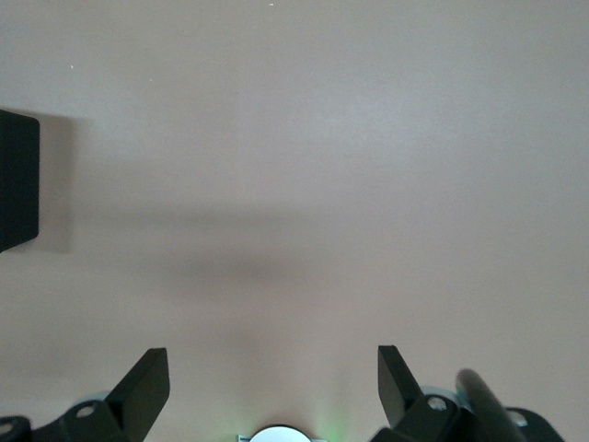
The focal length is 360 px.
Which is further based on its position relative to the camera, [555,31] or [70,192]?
[70,192]

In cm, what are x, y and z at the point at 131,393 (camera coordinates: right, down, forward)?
(-5.4, 5.6, 11.5)

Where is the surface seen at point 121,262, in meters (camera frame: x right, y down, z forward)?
(-0.339, 0.078, 0.682)

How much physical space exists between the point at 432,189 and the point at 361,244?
0.524ft

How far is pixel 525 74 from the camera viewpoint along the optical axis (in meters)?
0.595

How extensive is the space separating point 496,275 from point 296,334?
390 millimetres

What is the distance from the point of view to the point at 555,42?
586mm

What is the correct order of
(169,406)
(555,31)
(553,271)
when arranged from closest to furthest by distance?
(555,31) → (553,271) → (169,406)

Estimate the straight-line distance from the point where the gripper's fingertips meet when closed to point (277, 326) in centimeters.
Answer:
54.6

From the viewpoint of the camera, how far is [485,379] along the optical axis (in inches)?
27.16

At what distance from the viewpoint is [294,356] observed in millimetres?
699

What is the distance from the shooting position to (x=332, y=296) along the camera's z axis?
0.675 m

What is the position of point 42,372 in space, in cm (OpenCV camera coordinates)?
(-52.5, 31.0, 72.9)

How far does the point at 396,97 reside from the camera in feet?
2.003

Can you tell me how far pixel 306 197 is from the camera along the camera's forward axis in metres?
0.646

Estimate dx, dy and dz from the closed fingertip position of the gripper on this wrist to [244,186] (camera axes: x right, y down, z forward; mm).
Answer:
(-84, -125, 483)

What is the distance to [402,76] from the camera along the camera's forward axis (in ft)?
1.984

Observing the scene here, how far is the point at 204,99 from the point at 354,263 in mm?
399

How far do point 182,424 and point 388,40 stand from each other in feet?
2.747

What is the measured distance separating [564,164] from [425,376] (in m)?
0.464

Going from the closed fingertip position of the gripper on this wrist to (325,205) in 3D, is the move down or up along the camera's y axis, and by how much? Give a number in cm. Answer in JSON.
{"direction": "up", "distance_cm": 9.0}

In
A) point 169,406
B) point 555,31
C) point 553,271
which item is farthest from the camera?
point 169,406

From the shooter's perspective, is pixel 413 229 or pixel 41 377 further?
pixel 41 377

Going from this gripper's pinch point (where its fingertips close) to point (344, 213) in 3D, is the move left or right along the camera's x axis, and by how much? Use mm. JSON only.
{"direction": "right", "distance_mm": 98}

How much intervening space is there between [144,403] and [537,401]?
826 millimetres

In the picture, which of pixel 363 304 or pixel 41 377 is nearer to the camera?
pixel 363 304

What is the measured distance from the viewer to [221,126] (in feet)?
2.070
